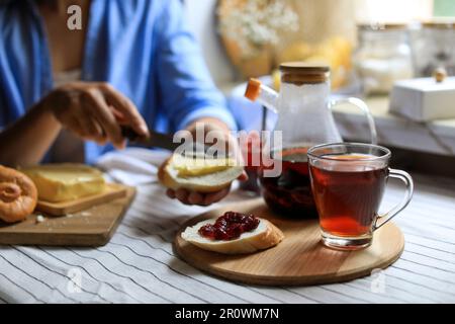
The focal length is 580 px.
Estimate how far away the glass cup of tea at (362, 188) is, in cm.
70.8
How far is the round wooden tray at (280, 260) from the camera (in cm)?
69.8
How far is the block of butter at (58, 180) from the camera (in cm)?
91.4
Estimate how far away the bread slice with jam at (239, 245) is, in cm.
71.8
